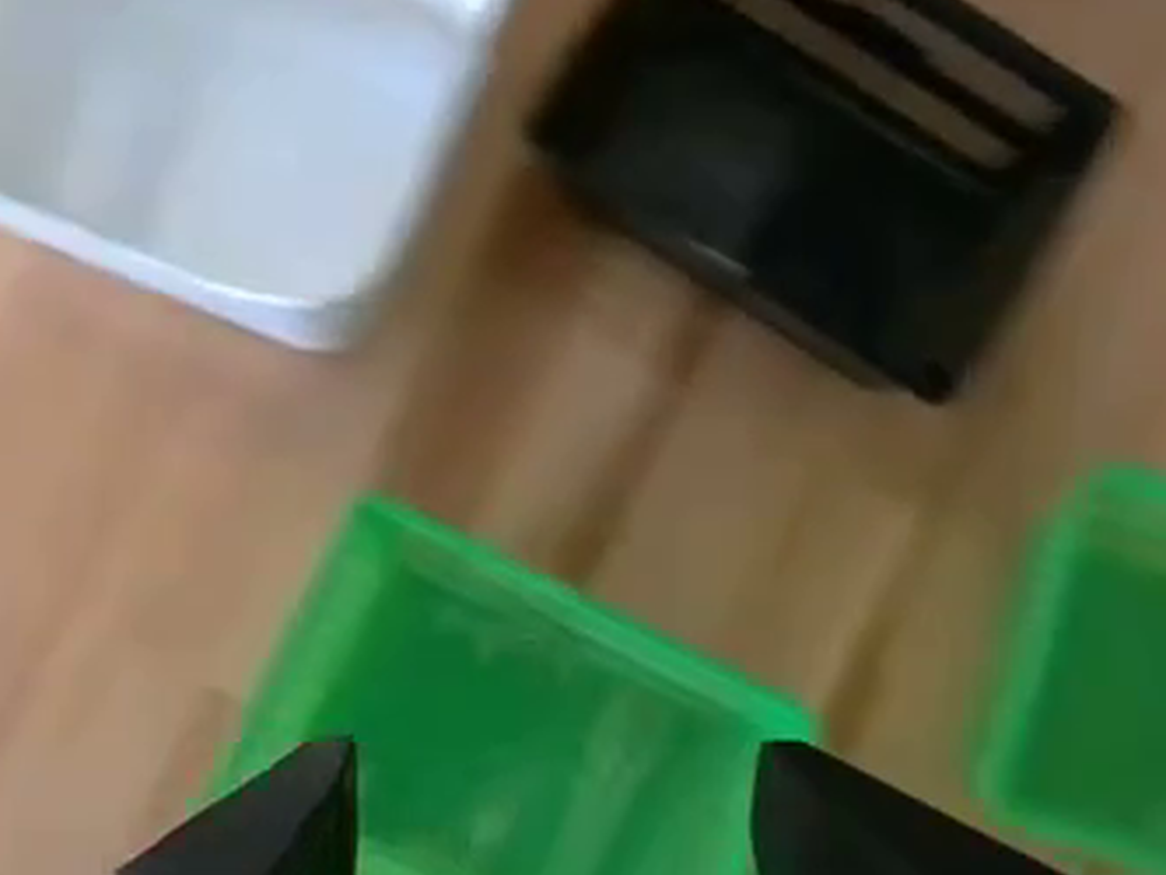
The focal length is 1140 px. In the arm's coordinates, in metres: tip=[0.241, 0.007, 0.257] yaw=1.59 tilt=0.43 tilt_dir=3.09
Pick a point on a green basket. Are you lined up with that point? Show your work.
Green basket: at (554, 733)
Where the gripper would land: (482, 720)
Offset right in the picture: about 0.024 m
Offset up in the picture: about -0.004 m
Picture right, in the arm's axes = (cos(yaw), sin(yaw)) = (cos(1.59), sin(1.59)) = (-0.019, 1.000)
Picture up, in the arm's axes = (-sin(yaw), cos(yaw)) = (-1.000, -0.019)
Move = offset right * picture right + offset up * picture up = 0.024 * (-0.019, 1.000) + (-0.004) * (-1.000, -0.019) = (0.004, 0.024) m
Goal = tip + move = (0.241, 0.007) + (0.004, 0.024) = (0.245, 0.031) m
Length of the move = sqrt(0.004^2 + 0.024^2) = 0.024 m
Lined up (within 0.02 m)? 0.024 >= 0.02, so no
